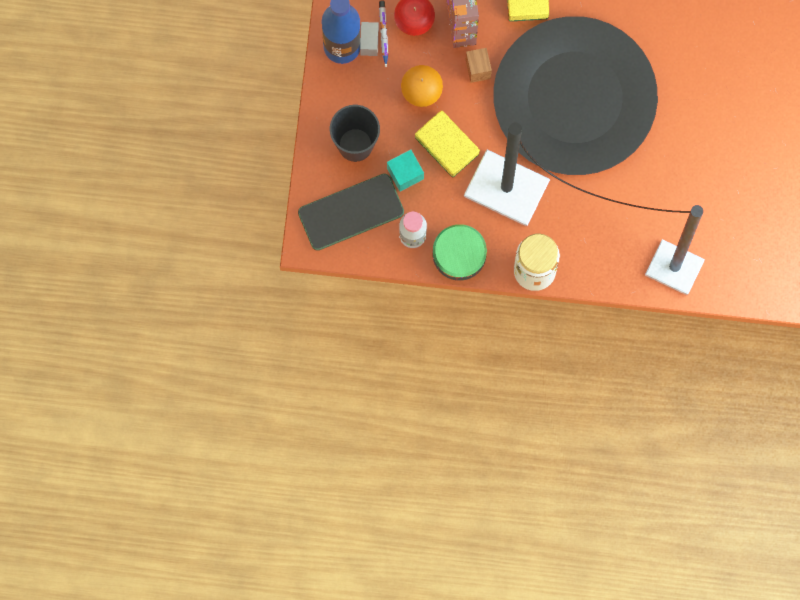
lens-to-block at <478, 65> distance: 17 feet.
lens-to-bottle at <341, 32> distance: 17 feet.
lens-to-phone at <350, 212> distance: 17 feet.
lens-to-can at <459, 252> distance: 17 feet.
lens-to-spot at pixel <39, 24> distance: 19 feet.
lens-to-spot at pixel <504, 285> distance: 17 feet.
